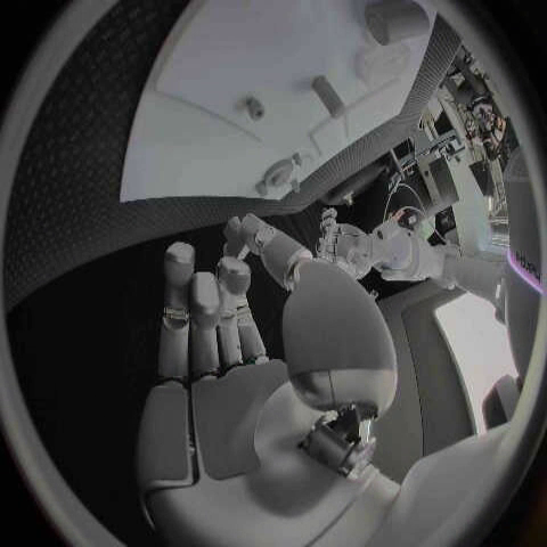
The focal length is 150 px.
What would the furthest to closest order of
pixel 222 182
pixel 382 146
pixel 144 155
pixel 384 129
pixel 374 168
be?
pixel 374 168 > pixel 382 146 > pixel 384 129 > pixel 222 182 > pixel 144 155

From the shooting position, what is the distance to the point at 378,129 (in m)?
0.268

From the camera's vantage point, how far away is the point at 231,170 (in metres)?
0.197

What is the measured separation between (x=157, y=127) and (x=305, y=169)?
1.047 feet

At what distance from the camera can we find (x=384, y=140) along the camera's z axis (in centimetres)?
35.2

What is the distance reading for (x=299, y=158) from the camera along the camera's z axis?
24.2 centimetres

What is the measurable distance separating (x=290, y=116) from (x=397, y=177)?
4.488 feet

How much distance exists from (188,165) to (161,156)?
0.120ft

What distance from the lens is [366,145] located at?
34.2 centimetres

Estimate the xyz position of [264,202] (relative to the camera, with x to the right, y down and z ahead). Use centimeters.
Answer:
(-1.2, -15.3, 40.1)

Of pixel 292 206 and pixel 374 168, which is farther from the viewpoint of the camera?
pixel 374 168

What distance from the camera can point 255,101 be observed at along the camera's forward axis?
3.71 inches

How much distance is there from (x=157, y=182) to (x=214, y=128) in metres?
0.079

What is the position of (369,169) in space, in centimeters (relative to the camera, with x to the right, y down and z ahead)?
(92.4, -76.0, 111.2)

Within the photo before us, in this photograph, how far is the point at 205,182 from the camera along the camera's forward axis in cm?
18.9

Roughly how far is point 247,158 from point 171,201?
116mm

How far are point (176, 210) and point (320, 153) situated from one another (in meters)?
0.288

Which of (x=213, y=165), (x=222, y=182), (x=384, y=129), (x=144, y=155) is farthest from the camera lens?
(x=384, y=129)

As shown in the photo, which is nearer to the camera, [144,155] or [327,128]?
[144,155]

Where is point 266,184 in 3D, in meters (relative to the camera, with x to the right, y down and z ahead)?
(-0.006, -0.135, 0.274)

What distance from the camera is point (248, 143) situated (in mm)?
164

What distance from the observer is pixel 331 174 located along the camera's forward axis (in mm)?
468

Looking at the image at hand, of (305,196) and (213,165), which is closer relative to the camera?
(213,165)
